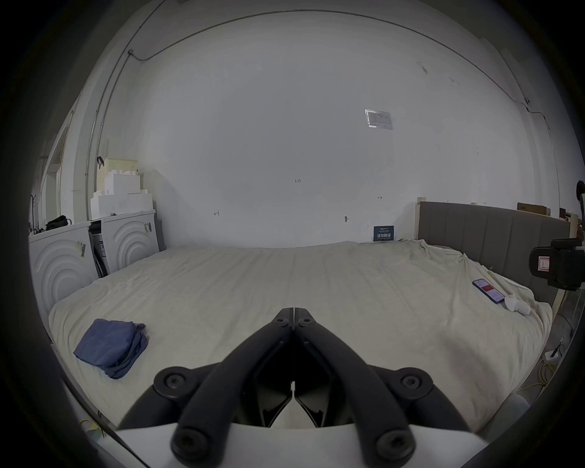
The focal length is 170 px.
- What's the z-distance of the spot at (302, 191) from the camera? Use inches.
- 46.9 in or so.
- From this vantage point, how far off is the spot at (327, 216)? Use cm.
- The camera is 121.4 cm from the spot at (327, 216).
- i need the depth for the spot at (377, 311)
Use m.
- I'd estimate 0.422 m.
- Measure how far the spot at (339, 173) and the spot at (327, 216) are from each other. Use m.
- About 0.323 m, straight-line.
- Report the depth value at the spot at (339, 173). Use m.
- Somewhere near 1.153 m.
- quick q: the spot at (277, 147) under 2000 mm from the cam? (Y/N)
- Y
